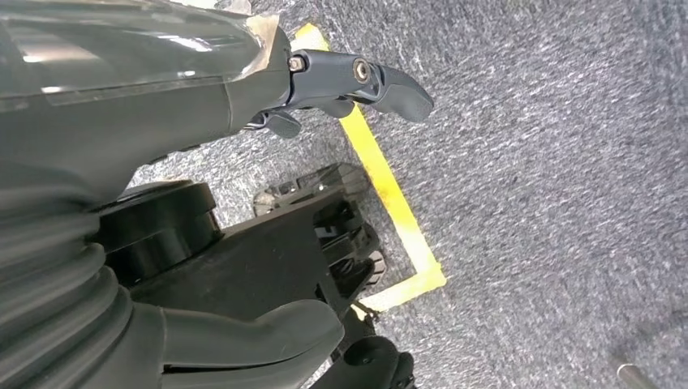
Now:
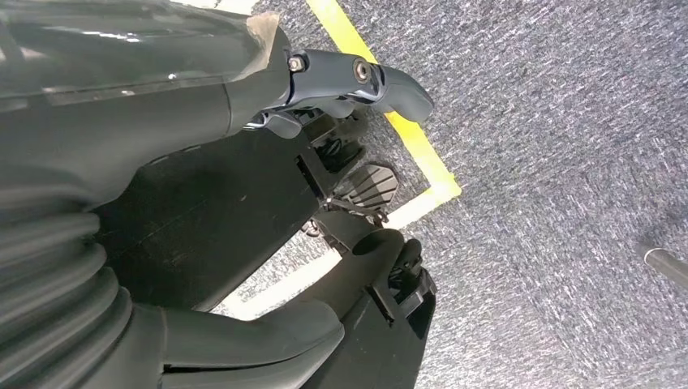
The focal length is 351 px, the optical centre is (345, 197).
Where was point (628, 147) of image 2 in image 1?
[604, 261]
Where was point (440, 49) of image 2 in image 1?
[440, 148]
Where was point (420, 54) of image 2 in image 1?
[421, 150]
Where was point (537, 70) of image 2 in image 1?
[526, 179]
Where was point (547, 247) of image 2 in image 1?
[524, 348]
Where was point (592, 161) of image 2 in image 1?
[571, 270]
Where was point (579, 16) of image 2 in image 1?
[565, 139]
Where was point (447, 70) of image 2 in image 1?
[444, 168]
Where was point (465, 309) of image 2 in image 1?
out of view
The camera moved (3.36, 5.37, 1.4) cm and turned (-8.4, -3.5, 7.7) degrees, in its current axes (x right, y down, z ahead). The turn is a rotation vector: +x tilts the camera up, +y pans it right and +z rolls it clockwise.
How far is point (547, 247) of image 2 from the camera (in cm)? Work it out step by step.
In image 1: (524, 348)
Lens distortion: small
Corrected for the turn = (524, 348) rotated by (8.4, 3.5, -7.7) degrees = (558, 269)
Shift in y = 269 - 247 = 22 px
Pixels from centre = 269 - 197 = 72 px
Depth = (focal length * move down - pixels from centre * move ahead) / shift = (351 * 5.37 - 72 * 1.4) / 22 = (1884.87 - 100.8) / 22 = 1784.07 / 22 = 81.1 cm
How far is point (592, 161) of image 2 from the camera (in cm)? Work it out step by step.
In image 1: (571, 270)
Lens distortion: small
Corrected for the turn = (571, 270) rotated by (8.4, 3.5, -7.7) degrees = (604, 187)
Shift in y = 187 - 161 = 26 px
Pixels from centre = 187 - 197 = -10 px
Depth = (focal length * move down - pixels from centre * move ahead) / shift = (351 * 5.37 - (-10) * 1.4) / 26 = (1884.87 - (-14)) / 26 = 1898.87 / 26 = 73.0 cm
